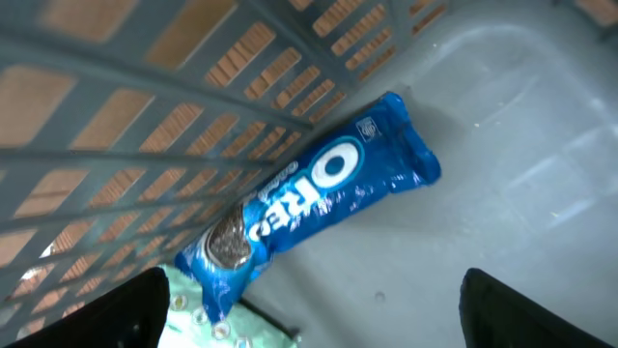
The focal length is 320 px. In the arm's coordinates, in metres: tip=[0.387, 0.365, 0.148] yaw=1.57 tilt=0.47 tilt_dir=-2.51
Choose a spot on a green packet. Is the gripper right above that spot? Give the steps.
Green packet: at (245, 332)
Going straight down, the gripper lands at: (360, 211)
Error right in the image ≈ -0.080 m
Error up in the image ≈ -0.093 m
Image right, in the arm's axes = (cos(yaw), sin(yaw)) = (cos(1.57), sin(1.57)) = (0.001, 1.000)
Image up, in the arm's axes = (-sin(yaw), cos(yaw)) = (-1.000, 0.001)
Move = error right · image right + error up · image up = -0.080 · (0.001, 1.000) + (-0.093) · (-1.000, 0.001) = (0.093, -0.080) m
New position = tip + move = (0.387, 0.365) + (0.093, -0.080) = (0.480, 0.285) m
Length of the move = √(0.093² + (-0.080)²) = 0.123 m
Lined up (within 0.02 m)? 0.123 ≥ 0.02, so no
